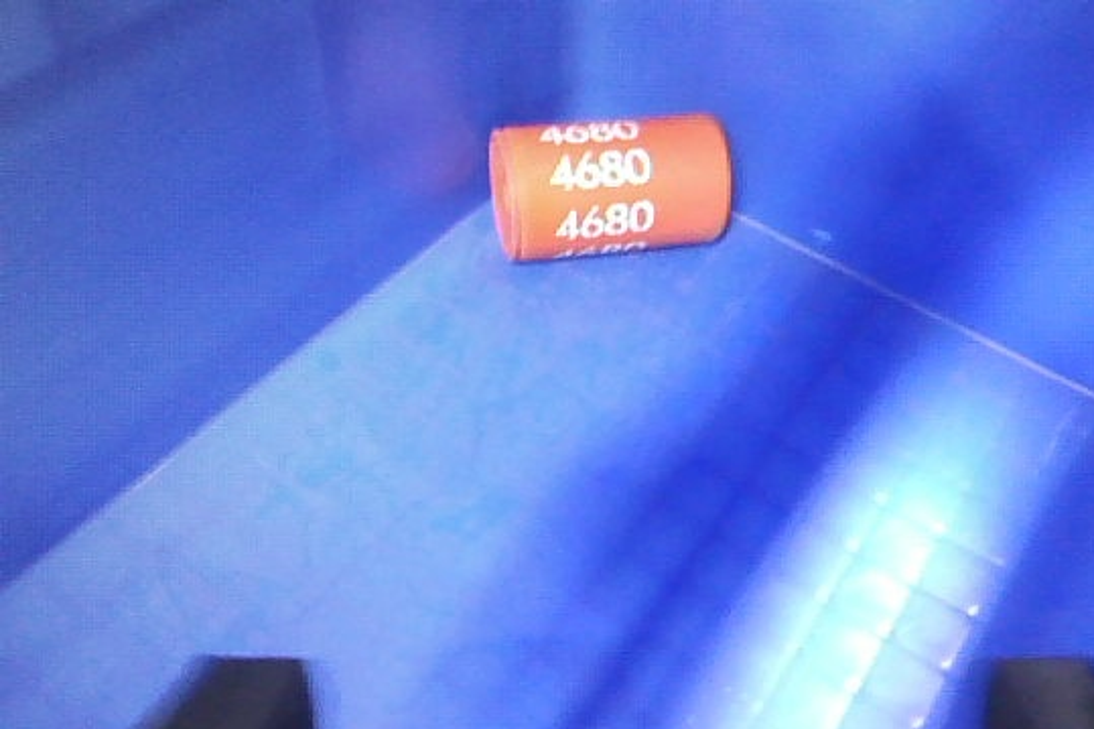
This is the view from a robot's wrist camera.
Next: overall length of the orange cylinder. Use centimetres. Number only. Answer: 8.9
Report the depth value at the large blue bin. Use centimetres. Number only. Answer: 32.4
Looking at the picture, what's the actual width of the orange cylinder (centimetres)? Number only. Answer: 5.0
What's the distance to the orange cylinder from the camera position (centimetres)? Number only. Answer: 38.7
